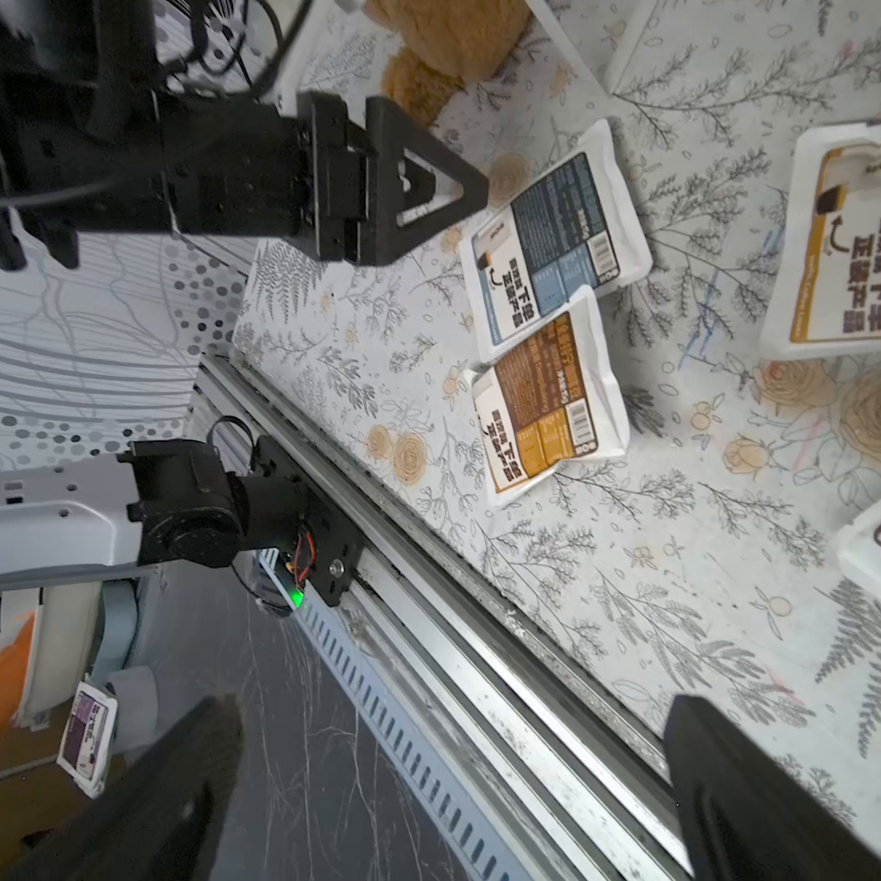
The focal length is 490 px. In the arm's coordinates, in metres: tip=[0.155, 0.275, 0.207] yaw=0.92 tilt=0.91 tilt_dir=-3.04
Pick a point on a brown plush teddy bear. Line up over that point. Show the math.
Brown plush teddy bear: pixel (462, 34)
Going straight down, the gripper lands at: (725, 603)
Offset right in the image: about -0.115 m
Offset up in the image: about 0.326 m
Image right, in the arm's axes = (cos(yaw), sin(yaw)) = (cos(0.92), sin(0.92)) = (0.606, 0.796)
Image up, in the arm's axes = (-sin(yaw), cos(yaw)) = (-0.796, 0.606)
Move = offset right * image right + offset up * image up = -0.115 * (0.606, 0.796) + 0.326 * (-0.796, 0.606) = (-0.329, 0.106) m
Target = tip + move = (0.155, 0.275) + (-0.329, 0.106) = (-0.174, 0.381) m
Distance to move = sqrt((-0.329)^2 + 0.106^2) = 0.346 m
Lined up before the move (within 0.02 m)? 0.346 >= 0.02, so no
